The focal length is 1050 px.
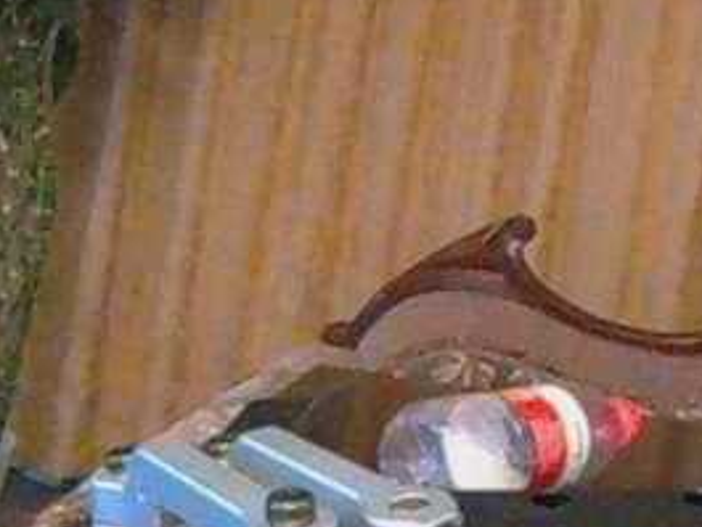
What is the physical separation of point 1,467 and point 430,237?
1.022 metres

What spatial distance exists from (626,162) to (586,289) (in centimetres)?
32.1

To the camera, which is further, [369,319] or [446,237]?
[446,237]

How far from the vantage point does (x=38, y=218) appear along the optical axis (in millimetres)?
2111

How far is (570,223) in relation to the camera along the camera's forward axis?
2.467m

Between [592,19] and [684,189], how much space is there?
0.467 metres

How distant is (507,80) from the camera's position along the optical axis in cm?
246.3

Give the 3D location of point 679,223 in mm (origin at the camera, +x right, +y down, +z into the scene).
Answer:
(785, -92, 2414)

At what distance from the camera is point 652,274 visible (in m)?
2.438

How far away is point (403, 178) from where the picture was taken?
255.7 centimetres

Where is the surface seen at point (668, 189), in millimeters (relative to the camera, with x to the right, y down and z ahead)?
(759, -175, 2411)

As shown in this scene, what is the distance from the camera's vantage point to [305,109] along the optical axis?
259.1 centimetres

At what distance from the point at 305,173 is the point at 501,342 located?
87.7cm

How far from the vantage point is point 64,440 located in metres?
2.719

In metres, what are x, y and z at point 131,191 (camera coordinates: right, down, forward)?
(-0.518, -0.181, 2.667)

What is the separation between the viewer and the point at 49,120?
206.2cm

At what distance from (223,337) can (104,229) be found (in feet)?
1.270

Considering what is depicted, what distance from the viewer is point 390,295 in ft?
6.613

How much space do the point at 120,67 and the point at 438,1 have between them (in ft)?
2.584

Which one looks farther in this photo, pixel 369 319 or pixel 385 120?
pixel 385 120
